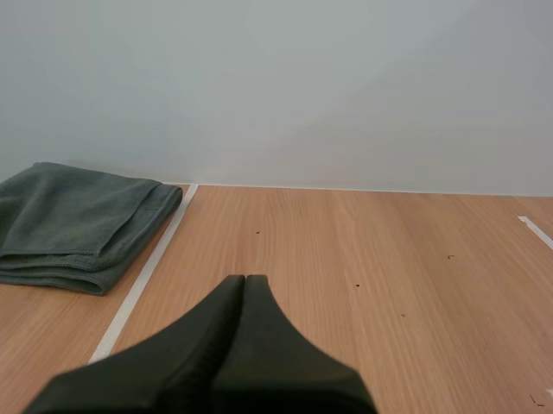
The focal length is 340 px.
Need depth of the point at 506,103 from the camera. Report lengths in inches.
about 16.4 in
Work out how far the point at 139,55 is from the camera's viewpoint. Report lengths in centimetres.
about 40.1 cm
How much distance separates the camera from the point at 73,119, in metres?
about 0.451 m
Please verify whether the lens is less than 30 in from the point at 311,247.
yes
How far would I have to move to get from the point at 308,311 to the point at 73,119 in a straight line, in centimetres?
about 40.3 cm
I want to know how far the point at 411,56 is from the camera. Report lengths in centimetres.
about 39.0 cm
